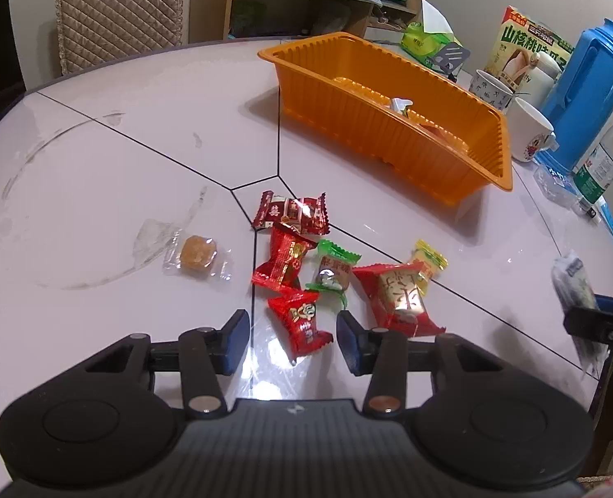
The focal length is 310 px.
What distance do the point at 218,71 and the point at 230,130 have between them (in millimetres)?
149

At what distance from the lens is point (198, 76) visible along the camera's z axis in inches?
13.46

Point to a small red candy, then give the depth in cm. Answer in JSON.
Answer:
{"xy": [301, 321], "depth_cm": 17.2}

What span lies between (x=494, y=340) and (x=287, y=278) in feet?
0.591

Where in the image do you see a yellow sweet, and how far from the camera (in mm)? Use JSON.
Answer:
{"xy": [428, 263], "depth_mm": 223}

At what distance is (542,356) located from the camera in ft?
0.697

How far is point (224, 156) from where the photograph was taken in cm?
26.2

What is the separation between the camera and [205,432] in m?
0.051

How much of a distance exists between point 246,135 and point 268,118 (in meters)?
0.043

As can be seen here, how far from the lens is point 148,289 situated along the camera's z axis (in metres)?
0.179

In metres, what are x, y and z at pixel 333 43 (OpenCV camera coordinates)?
(0.040, -0.284, 0.356)

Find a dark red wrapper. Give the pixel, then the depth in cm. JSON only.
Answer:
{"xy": [291, 212], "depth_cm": 22.0}

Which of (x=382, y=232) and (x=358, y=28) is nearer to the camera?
(x=382, y=232)

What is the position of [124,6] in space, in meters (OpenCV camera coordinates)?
(-0.562, -0.757, 0.597)

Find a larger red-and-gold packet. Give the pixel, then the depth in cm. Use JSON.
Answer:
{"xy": [398, 300], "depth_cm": 17.6}

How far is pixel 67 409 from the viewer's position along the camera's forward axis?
46 millimetres

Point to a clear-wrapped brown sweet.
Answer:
[198, 255]

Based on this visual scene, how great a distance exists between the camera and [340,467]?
44 millimetres

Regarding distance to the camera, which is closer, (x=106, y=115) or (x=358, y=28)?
(x=106, y=115)

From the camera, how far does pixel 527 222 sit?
12.56 inches

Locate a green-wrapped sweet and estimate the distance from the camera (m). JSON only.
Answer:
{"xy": [333, 271], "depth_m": 0.198}

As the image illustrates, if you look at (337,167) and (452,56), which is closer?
(337,167)

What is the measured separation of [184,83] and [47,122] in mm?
187
